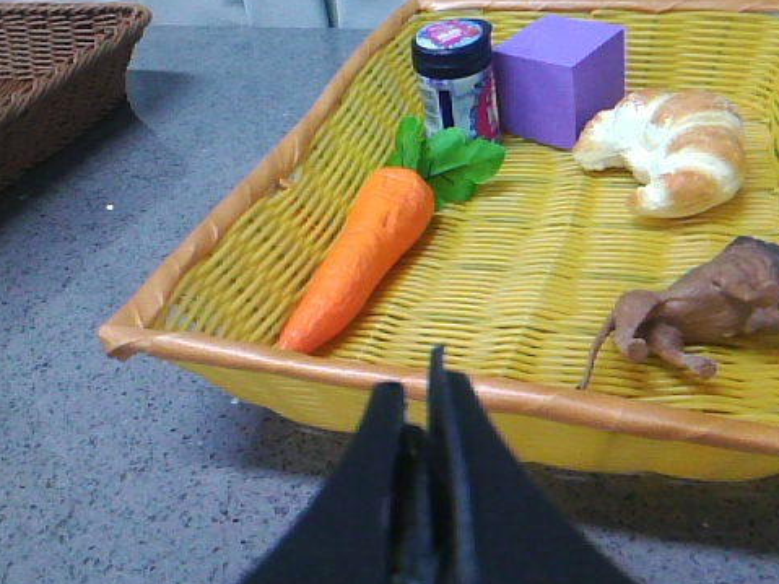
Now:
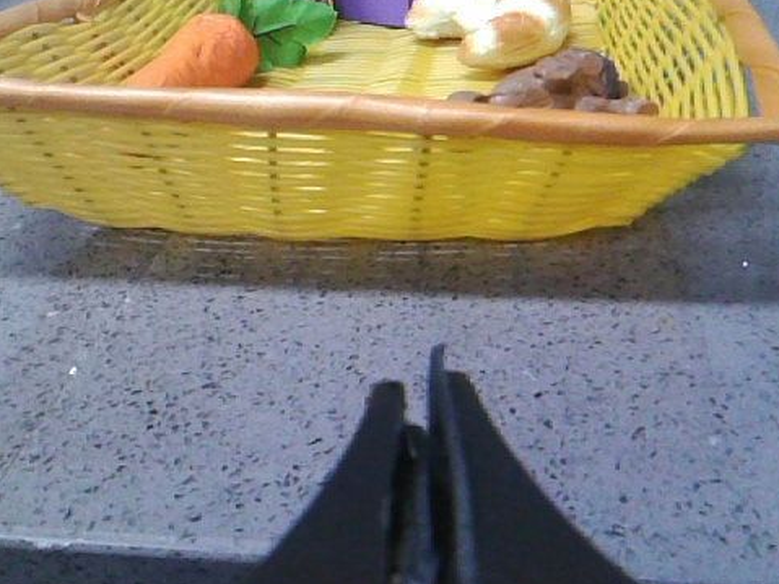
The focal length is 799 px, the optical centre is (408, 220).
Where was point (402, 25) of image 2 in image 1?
[568, 151]
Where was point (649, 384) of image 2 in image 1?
out of view
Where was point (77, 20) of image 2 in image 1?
[280, 187]
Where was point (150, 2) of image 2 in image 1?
[337, 143]
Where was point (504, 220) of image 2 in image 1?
[684, 472]
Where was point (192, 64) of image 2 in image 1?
[380, 235]
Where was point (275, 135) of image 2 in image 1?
hidden
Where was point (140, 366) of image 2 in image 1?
out of view
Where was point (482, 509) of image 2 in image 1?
on the gripper
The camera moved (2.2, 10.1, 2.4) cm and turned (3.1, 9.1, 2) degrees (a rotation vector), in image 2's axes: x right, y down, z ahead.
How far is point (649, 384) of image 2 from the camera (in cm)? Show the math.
Match in image 1: out of view, so can't triangulate
Estimated depth ≈ 22.9 cm
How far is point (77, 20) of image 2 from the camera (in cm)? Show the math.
Match in image 1: (280, 187)
Lens distortion: small
Corrected for the turn = (280, 187) rotated by (-3.1, -9.1, -2) degrees = (145, 237)
Shift in y = 237 − 20 = 217 px
Pixels from centre = 237 − 220 = 17 px
Depth = (focal length × move down − pixels from centre × move ahead) ÷ shift = (799 × 10.1 − 17 × 2.4) ÷ 217 = (8069.9 − 40.8) ÷ 217 = 8029.1 ÷ 217 = 37.0 cm
